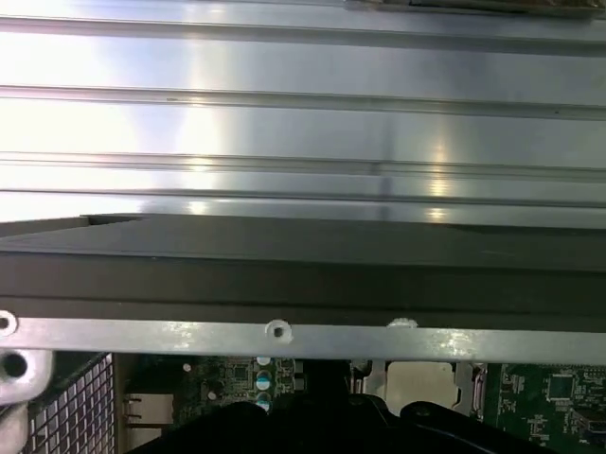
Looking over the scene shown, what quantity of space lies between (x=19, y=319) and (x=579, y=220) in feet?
0.99

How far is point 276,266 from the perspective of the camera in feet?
0.22

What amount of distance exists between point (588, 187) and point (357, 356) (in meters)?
0.26

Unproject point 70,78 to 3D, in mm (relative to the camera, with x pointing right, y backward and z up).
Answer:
(-143, -228, 95)

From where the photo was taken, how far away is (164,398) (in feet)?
0.64

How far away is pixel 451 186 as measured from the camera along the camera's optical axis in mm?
246

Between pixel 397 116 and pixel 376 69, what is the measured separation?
3.2 cm

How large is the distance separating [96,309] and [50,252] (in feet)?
0.04

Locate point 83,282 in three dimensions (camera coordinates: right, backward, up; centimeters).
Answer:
(-4.0, -6.8, -0.9)

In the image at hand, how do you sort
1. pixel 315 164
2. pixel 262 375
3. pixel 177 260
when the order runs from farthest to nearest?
1. pixel 315 164
2. pixel 262 375
3. pixel 177 260

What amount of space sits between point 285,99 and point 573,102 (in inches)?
7.40

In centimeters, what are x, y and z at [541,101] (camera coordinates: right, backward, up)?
(15.5, -24.1, 8.5)

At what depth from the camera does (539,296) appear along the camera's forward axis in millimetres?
70

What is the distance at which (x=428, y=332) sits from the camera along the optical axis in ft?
0.23

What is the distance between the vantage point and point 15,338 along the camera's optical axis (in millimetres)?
69

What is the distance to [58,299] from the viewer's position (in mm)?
68

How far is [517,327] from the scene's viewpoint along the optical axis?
71mm

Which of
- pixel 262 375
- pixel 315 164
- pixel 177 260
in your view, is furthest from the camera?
pixel 315 164

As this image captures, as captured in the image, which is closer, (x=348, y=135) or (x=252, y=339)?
(x=252, y=339)

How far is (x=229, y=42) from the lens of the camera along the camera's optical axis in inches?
9.05

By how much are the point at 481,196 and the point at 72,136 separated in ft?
0.87

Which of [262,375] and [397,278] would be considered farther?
[262,375]
